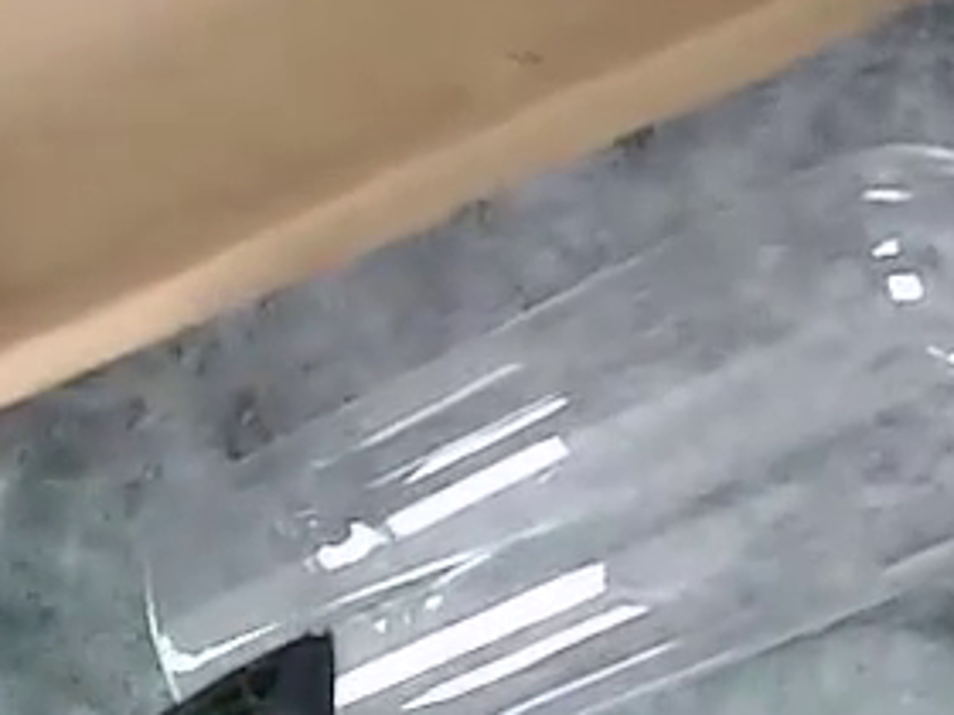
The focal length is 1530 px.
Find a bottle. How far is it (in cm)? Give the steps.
Pixel: (826, 396)
Opposite edges: (625, 265), (800, 631)
Size in the image = sqrt((800 - 625)^2 + (631 - 265)^2) = 406 px
Actual size: about 4.9 cm
Depth = focal length * actual size / size in the image = 1530 * 4.9 / 406 = 18.5 cm
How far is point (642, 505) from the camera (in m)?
0.185
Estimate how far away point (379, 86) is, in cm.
17.6
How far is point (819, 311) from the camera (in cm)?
17.6
